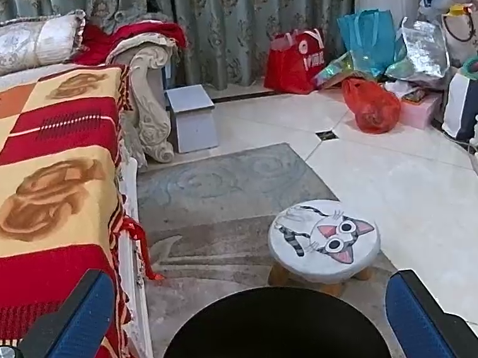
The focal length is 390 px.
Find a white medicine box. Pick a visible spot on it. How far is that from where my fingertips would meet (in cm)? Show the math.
Where the fingertips would meet: at (247, 279), depth ≈ 12.9 cm
White medicine box: at (193, 126), depth ≈ 159.3 cm
Forward = object depth - fingertip depth = 159.3 - 12.9 = 146.4 cm
Right of the fingertips ≈ -20.8 cm
Down from the fingertips ≈ -22.6 cm
Straight-line distance = √(forward² + right² + down²) = √(146.4² + (-20.8)² + (-22.6)²) = 149.6 cm
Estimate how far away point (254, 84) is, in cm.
232.6
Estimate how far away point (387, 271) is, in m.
0.99
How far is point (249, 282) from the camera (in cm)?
100.2
